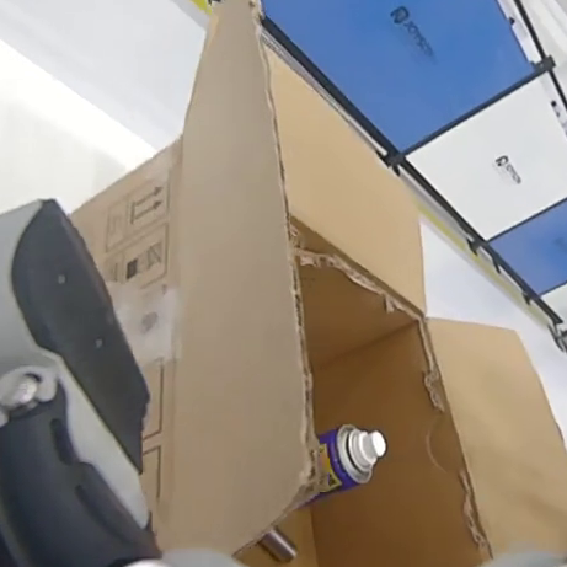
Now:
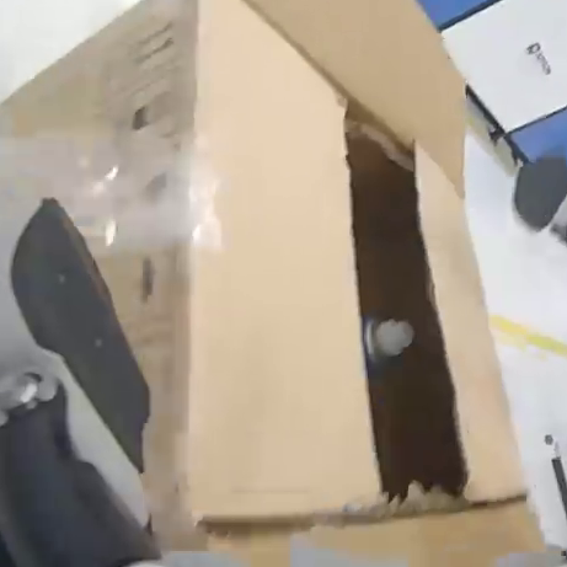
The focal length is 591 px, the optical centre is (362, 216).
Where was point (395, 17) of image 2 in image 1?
[345, 154]
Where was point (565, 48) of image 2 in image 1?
[532, 158]
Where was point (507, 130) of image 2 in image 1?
[486, 239]
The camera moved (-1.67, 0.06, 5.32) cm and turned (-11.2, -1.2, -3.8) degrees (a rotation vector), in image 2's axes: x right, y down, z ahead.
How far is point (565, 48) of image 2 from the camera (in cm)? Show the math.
Match in image 1: (532, 158)
Lens distortion: small
Without the rotation = (532, 158) rotated by (11.2, 1.2, 3.8) degrees = (560, 49)
Parallax in x = 560 - 565 = -5 px, too small to triangulate
Depth ~ 361.2 cm
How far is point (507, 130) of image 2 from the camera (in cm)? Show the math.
Match in image 1: (486, 239)
Lens distortion: small
Without the rotation = (486, 239) rotated by (11.2, 1.2, 3.8) degrees = (502, 131)
Parallax in x = 502 - 507 = -5 px, too small to triangulate
Depth ~ 435.4 cm
